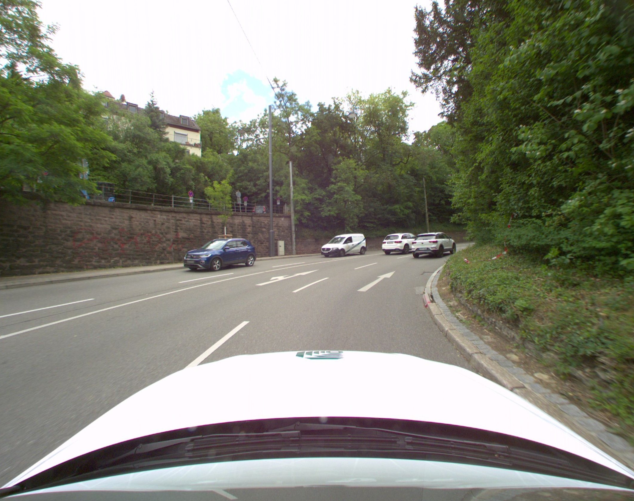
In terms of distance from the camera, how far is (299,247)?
96.7 ft

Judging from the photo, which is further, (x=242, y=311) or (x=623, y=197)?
(x=242, y=311)

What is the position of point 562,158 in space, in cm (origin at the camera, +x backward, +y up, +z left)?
(-433, 137, -370)

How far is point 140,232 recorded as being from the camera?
17526 millimetres

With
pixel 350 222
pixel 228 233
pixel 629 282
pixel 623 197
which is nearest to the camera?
pixel 629 282

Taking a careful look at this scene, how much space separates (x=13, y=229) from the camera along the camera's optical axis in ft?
40.4

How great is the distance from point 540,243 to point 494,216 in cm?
225

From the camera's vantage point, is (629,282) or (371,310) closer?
(629,282)

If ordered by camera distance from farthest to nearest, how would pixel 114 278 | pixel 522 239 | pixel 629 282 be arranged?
pixel 114 278 → pixel 522 239 → pixel 629 282

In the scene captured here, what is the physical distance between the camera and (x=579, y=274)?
13.7 ft

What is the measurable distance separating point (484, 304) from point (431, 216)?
39757 millimetres

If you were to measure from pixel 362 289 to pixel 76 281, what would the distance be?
1041 centimetres

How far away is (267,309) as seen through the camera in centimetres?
649

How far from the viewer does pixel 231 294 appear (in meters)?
8.24

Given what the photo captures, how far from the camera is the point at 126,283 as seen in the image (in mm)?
10305

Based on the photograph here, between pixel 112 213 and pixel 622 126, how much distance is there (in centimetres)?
2002

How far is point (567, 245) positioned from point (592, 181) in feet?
2.98

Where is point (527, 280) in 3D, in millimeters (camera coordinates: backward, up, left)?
(-4702, -468, -3397)

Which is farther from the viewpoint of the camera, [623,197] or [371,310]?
[371,310]

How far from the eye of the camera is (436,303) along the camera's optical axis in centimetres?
633

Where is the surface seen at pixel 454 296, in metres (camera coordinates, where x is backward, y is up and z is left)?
(-6.84, -1.06, -3.22)

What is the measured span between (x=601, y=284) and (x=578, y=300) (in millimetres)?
435

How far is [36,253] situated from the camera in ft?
42.2
